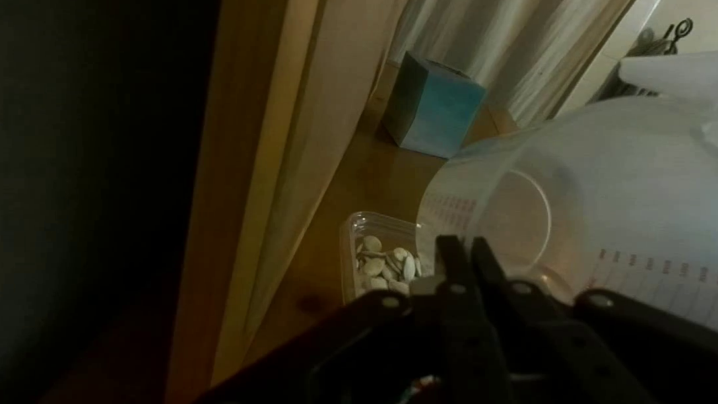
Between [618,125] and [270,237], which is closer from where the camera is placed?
[618,125]

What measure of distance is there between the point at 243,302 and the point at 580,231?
168 millimetres

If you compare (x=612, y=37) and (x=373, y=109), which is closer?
(x=373, y=109)

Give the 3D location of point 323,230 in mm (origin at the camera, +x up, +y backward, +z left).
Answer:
(-29, -496, 36)

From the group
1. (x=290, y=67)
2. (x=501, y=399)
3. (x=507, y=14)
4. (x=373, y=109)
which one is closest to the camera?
(x=501, y=399)

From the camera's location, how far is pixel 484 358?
0.301 ft

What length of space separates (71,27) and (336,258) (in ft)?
0.98

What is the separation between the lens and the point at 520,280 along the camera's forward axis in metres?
0.13

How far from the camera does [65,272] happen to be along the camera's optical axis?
0.27 metres

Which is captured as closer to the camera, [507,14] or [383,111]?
[383,111]

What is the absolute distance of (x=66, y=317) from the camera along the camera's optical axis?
0.29m

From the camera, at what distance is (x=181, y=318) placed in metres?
0.22

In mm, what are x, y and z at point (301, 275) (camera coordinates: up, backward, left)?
(-64, -420, 50)

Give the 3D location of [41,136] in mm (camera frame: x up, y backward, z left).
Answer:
(29, -221, 141)

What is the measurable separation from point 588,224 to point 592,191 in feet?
0.05

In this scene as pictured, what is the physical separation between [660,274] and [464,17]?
1.96 m

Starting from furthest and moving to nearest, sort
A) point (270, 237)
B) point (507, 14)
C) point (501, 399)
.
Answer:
point (507, 14), point (270, 237), point (501, 399)

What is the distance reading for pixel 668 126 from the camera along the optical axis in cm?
18.6

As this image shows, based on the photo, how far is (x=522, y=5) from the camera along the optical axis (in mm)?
1950

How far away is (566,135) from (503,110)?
4.450 feet

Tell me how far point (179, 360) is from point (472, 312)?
165mm

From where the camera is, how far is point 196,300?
0.21 meters

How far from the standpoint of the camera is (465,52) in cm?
204.1
